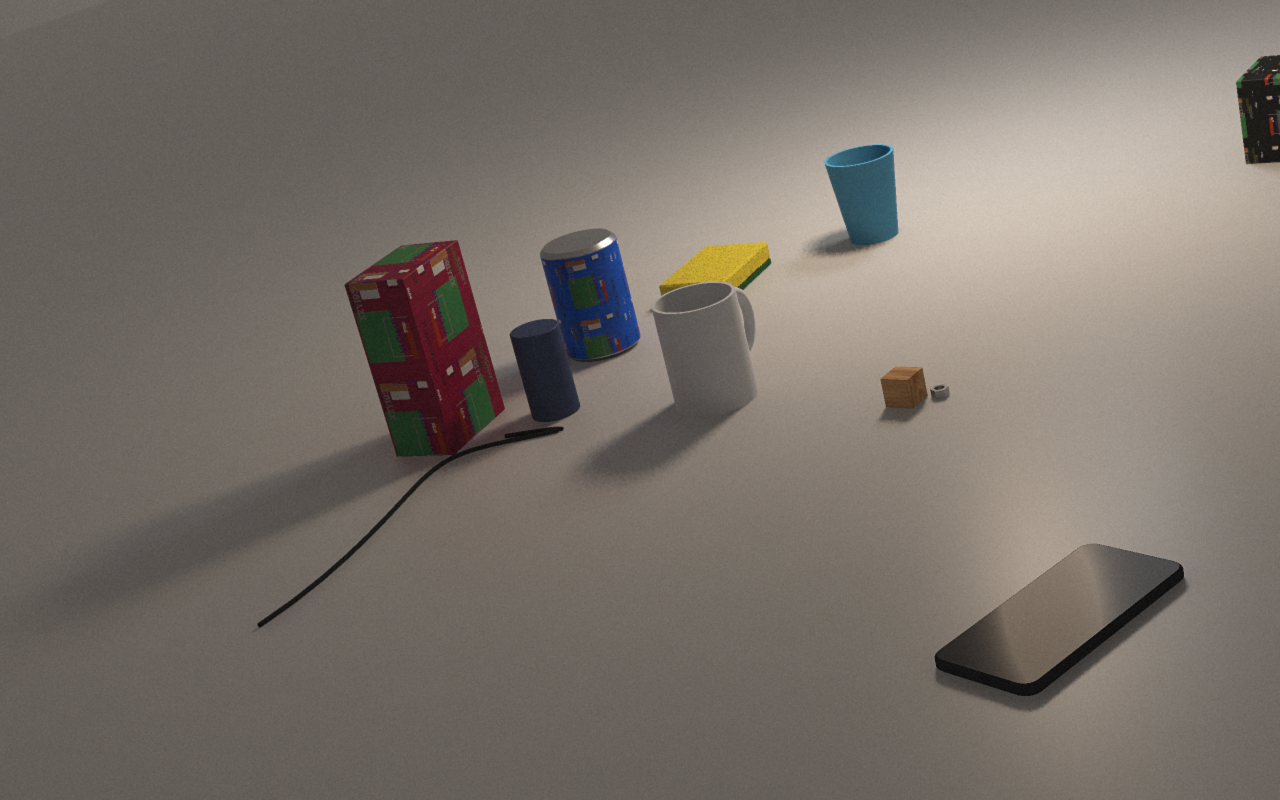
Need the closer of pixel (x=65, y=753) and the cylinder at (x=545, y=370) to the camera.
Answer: pixel (x=65, y=753)
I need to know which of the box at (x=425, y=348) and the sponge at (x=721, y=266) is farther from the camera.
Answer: the sponge
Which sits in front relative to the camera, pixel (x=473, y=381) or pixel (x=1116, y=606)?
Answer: pixel (x=1116, y=606)
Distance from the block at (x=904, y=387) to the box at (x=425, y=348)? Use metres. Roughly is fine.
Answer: 0.4 metres
